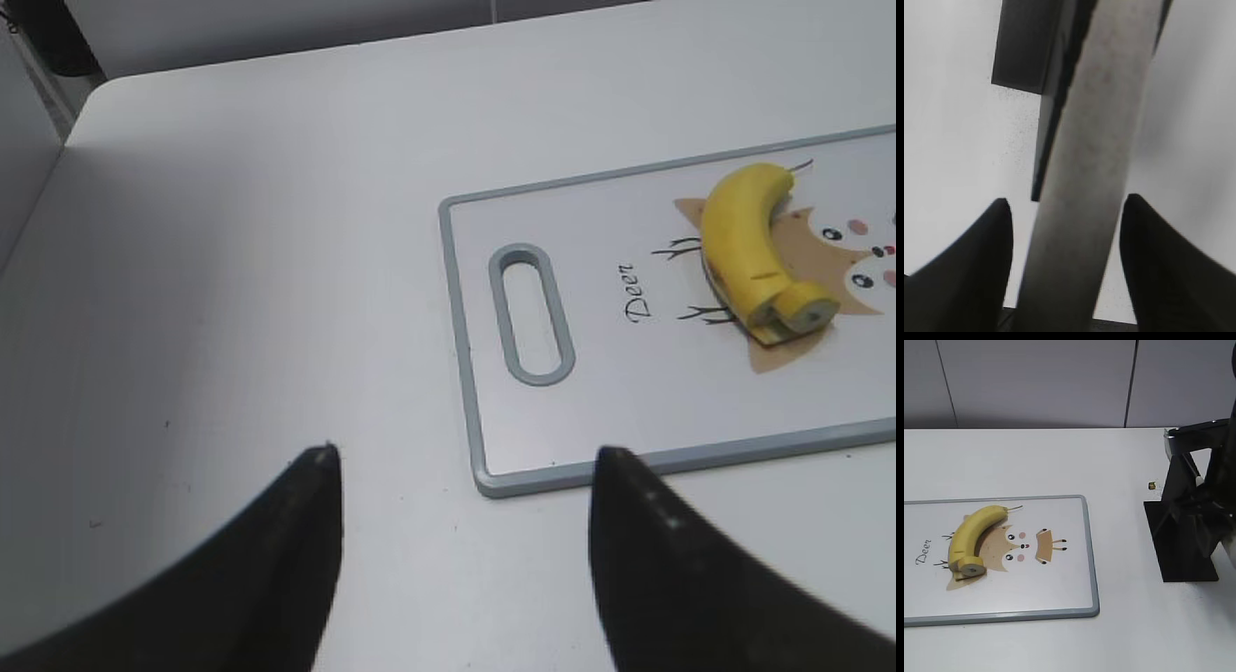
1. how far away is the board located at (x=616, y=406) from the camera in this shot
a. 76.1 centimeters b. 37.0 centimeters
b
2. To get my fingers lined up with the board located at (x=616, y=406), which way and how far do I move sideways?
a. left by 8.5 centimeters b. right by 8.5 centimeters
b
